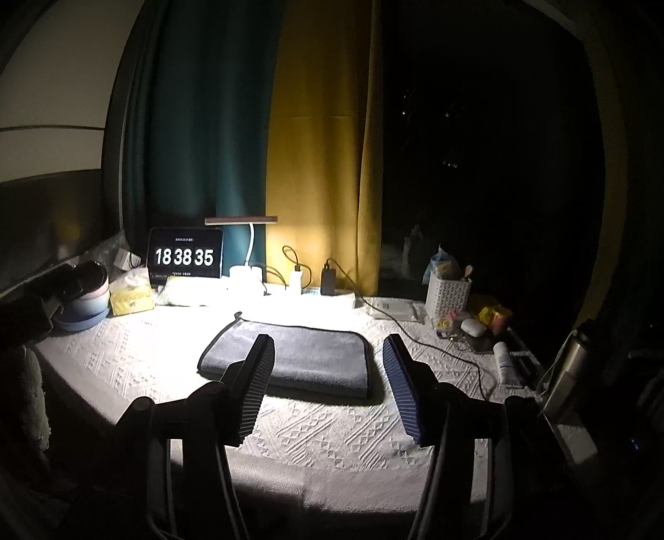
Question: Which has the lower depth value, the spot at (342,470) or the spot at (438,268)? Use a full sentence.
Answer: In this photo, of the spot at (342,470) and the spot at (438,268), the one closer to the camera is the spot at (342,470).

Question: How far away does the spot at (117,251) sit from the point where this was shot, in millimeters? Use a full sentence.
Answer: Looking through the camera, the spot at (117,251) is about 541 millimeters away.

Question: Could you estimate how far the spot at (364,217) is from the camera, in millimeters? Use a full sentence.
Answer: The camera's distance to the spot at (364,217) comes out to 646 millimeters.

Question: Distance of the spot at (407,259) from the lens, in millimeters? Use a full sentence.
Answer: The spot at (407,259) appears at a camera distance of 716 millimeters.

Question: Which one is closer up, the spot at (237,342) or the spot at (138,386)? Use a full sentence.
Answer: Out of the spot at (237,342) and the spot at (138,386), closest to the camera is the spot at (138,386).

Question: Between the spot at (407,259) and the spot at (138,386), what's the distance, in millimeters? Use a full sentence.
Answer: The segment joining the spot at (407,259) and the spot at (138,386) has a length of 718 millimeters.

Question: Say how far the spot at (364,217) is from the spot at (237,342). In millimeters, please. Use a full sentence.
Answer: From the spot at (364,217) to the spot at (237,342) it is 428 millimeters.

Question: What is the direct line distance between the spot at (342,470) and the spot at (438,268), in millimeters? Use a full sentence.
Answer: From the spot at (342,470) to the spot at (438,268) it is 520 millimeters.

